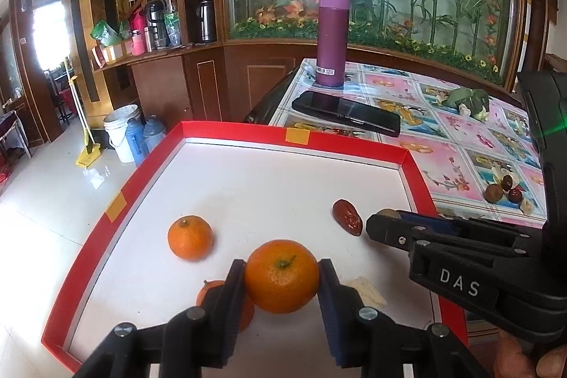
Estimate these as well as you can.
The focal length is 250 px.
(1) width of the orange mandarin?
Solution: About 3.3 cm.
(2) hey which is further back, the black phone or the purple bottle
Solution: The purple bottle.
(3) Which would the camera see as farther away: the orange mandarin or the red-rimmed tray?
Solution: The red-rimmed tray.
